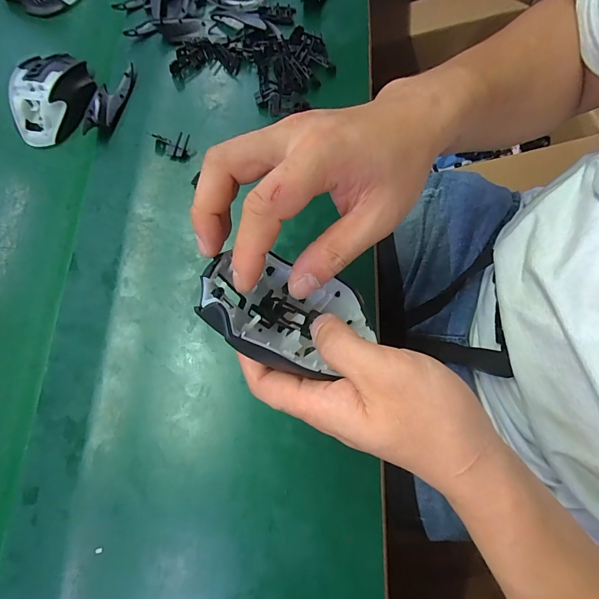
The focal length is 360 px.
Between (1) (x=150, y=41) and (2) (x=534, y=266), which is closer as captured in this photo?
(2) (x=534, y=266)

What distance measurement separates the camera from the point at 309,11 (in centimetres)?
42.9

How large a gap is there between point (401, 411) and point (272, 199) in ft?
0.401

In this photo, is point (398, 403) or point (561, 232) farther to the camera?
point (561, 232)

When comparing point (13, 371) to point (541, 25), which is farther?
point (13, 371)

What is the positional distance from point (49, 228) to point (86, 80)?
17.7cm

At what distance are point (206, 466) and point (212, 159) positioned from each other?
0.241 metres

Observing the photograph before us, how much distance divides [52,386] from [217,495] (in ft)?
0.571

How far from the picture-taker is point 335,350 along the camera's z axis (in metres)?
0.199

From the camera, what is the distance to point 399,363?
0.607ft

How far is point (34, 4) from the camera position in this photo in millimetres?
446

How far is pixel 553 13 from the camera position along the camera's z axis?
29.5 cm

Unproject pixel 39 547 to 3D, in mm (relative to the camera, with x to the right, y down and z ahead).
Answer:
(-203, 194, 285)

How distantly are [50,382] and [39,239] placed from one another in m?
0.150

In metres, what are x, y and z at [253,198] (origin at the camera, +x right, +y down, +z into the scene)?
(-0.023, -0.051, 0.184)

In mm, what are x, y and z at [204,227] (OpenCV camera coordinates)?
(-53, -40, 205)

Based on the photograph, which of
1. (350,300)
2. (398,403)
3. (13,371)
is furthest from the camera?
(13,371)

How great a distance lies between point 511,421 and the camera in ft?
1.128

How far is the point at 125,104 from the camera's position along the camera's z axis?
1.328ft

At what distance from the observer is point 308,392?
20.4 cm

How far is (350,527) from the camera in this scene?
28.3cm

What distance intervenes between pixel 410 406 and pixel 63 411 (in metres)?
0.294

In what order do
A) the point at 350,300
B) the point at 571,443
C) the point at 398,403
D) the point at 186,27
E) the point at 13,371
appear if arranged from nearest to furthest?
the point at 398,403 < the point at 350,300 < the point at 571,443 < the point at 13,371 < the point at 186,27
